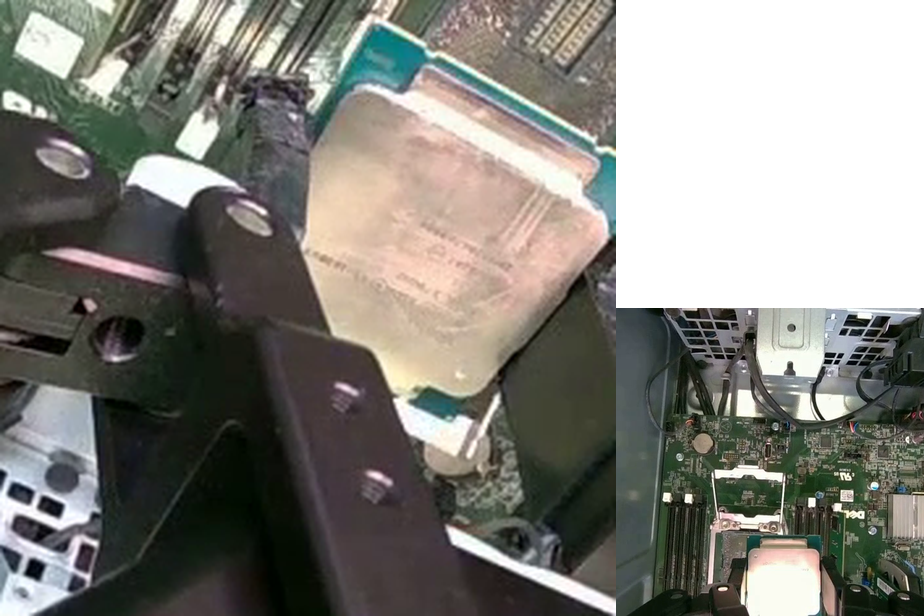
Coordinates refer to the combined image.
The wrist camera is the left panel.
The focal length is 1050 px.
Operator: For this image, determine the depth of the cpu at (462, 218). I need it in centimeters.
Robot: ~14.3 cm
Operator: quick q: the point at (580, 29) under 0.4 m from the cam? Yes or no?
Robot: Yes
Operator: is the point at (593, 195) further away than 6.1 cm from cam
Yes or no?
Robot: Yes
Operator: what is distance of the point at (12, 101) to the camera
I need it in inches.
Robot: ~9.7 in
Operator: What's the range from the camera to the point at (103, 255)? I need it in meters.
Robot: ~0.103 m
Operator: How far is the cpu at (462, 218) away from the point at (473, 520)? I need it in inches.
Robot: ~7.6 in
